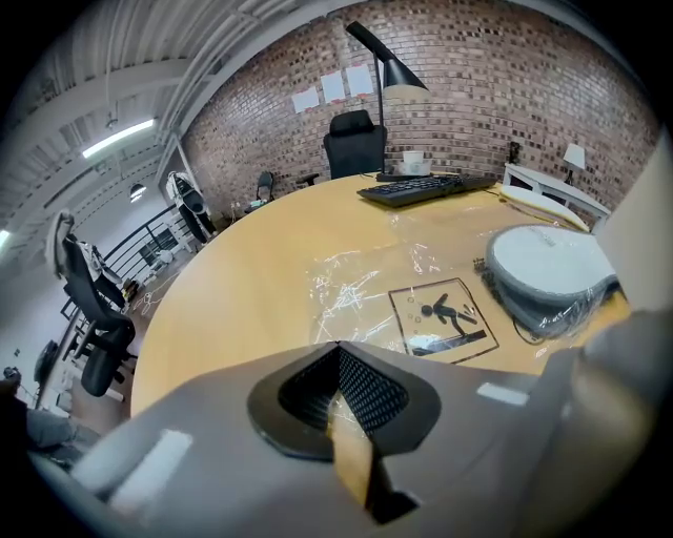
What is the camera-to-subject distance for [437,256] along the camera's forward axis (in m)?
0.159

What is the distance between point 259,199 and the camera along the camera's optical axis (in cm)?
222.4

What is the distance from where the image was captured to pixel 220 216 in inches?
128.46

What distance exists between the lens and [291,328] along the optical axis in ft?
0.439

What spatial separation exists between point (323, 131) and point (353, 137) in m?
0.612

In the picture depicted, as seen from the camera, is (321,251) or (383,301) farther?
(321,251)

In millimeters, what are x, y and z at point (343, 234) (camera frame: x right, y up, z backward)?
(12, 49, -240)

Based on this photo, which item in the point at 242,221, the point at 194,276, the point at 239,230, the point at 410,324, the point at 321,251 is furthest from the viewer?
the point at 242,221

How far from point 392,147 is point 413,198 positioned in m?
1.435

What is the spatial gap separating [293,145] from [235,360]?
7.157 feet

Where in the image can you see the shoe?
(546,268)

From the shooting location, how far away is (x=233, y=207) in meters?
2.850

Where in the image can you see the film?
(368, 283)

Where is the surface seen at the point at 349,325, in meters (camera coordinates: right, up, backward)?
(0.012, -0.047, -0.124)

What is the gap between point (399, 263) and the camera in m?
0.165

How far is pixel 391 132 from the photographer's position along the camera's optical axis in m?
1.143

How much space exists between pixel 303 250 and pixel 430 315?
0.179m

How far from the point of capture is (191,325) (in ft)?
0.505

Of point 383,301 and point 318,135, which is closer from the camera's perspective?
point 383,301
